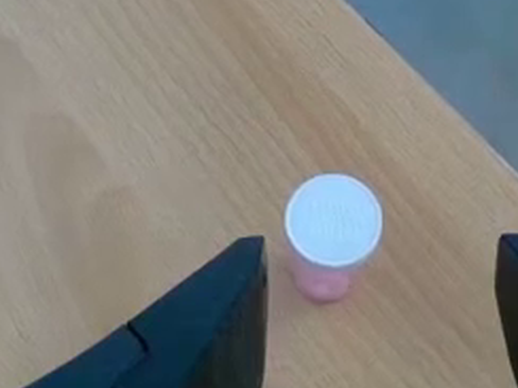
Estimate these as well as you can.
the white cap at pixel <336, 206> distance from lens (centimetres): 18.6
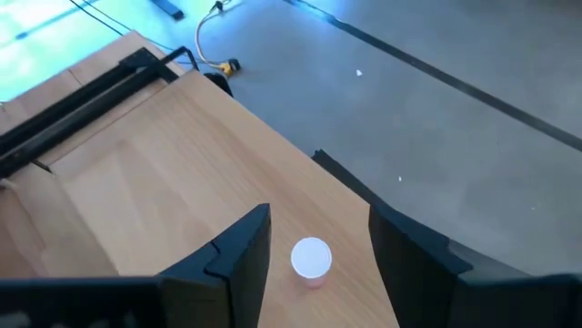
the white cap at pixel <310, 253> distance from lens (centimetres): 19.0
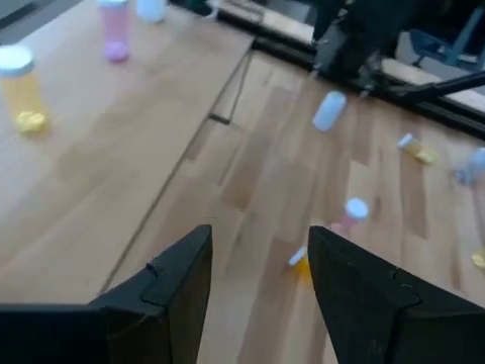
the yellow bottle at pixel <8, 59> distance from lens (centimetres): 20.9
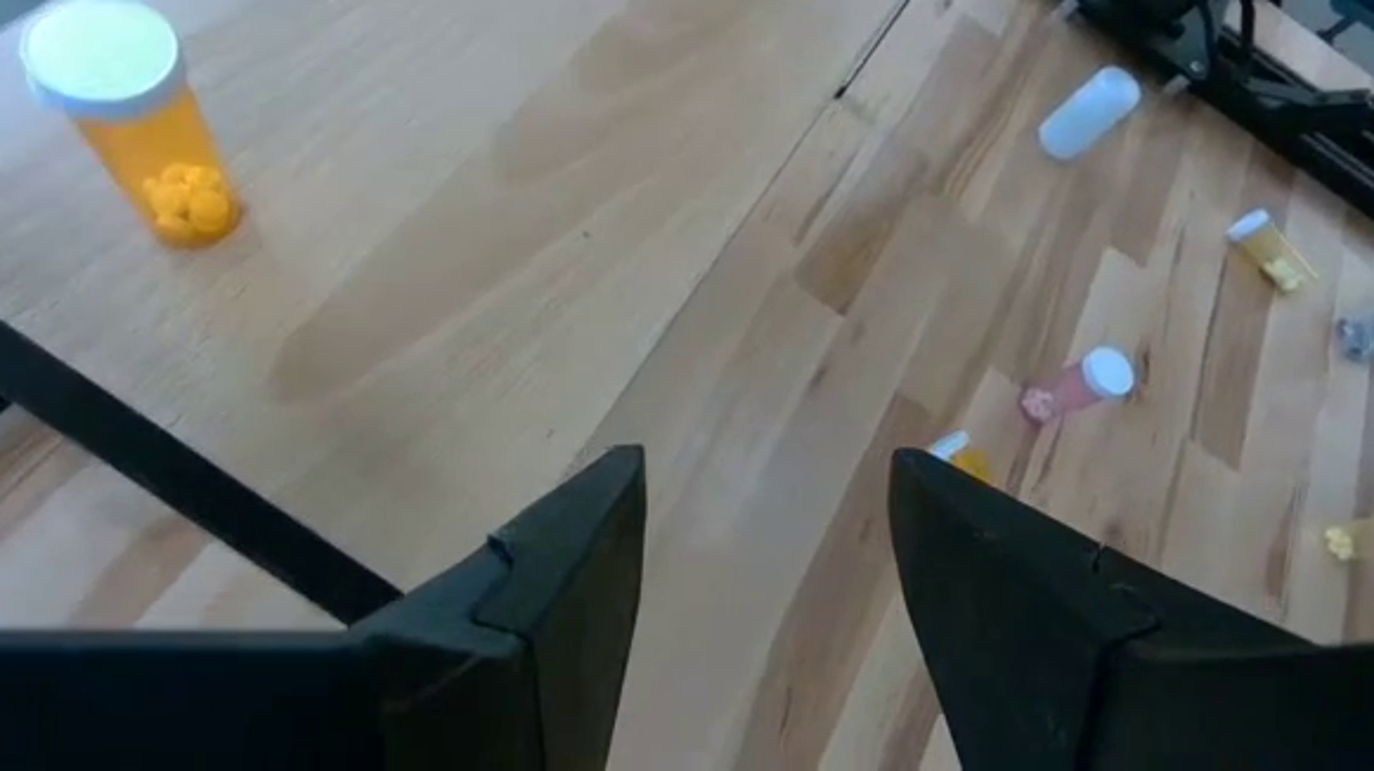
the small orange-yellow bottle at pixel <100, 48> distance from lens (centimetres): 14.9
